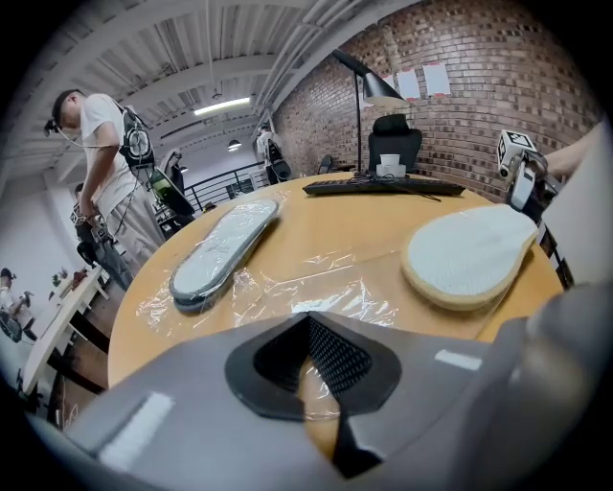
Of the point at column 345, row 245 and the point at column 357, row 262, the one in front from the camera's view is the point at column 357, row 262.
Judging by eye, the point at column 215, row 189 is 4.04 m from the camera.
Ranking the point at column 349, row 153 and the point at column 245, row 157 by depth, the farther comes out as the point at column 245, row 157.
